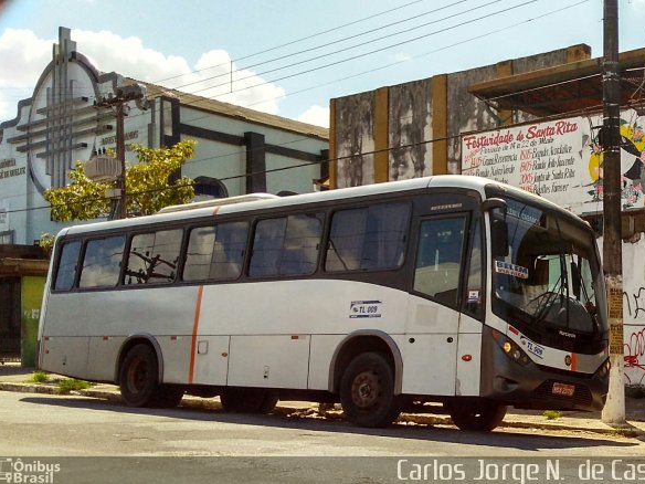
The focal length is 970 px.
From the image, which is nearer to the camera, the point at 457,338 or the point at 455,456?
the point at 455,456

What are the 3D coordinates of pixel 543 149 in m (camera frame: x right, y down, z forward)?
(4.82, -2.01, 20.99)

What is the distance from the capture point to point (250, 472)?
24.8 feet

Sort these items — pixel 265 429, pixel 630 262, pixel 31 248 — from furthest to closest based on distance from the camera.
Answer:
pixel 31 248, pixel 630 262, pixel 265 429

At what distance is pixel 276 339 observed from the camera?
587 inches

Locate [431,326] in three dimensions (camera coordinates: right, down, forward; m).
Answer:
(1.42, 1.10, 12.59)

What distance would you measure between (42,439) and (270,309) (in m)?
5.52

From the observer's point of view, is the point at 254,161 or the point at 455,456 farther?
the point at 254,161

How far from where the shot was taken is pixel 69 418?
13.3 meters

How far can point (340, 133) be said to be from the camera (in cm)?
3312

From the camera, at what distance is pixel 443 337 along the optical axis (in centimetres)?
1242

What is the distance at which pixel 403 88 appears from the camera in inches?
1266

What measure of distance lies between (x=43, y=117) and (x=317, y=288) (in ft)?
130

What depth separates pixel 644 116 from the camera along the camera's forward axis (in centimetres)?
1943

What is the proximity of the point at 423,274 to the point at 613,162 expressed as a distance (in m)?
4.11

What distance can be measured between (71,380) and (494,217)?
1513cm

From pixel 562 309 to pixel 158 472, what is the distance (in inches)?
273

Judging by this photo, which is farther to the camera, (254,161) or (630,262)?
(254,161)

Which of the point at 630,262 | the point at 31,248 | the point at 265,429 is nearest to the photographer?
the point at 265,429

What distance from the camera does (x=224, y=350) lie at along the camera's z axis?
15.8m

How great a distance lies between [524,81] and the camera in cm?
2368

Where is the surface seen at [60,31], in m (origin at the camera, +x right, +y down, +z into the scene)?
(-12.92, -10.37, 47.78)

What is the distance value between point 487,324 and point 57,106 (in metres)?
40.9
